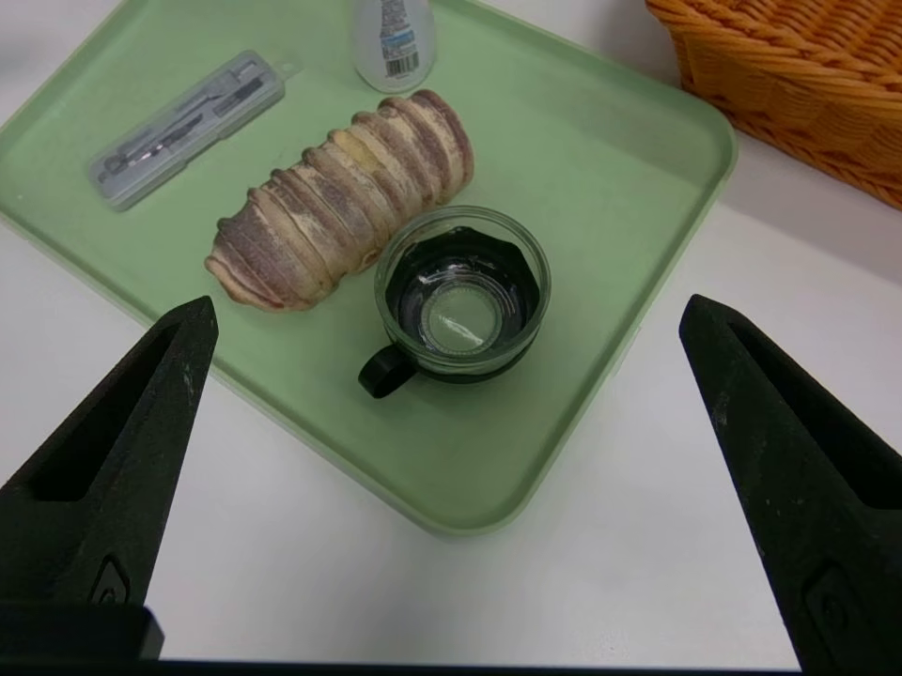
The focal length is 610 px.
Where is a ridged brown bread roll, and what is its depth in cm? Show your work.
Position in the image: (311, 228)
Endpoints: (224, 287), (459, 120)
Span in pixels = √((459 - 224)² + (287 - 120)²) = 288 px
Real span ≈ 14.4 cm
Distance = focal length × real span / span in pixels = 610 × 14.4 / 288 = 30.5 cm
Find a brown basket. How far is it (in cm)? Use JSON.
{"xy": [850, 78], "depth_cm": 23.7}
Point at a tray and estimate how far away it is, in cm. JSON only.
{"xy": [603, 148], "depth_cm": 33.4}
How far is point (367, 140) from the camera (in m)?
0.303
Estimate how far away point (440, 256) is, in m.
0.290
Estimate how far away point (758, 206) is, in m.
0.316
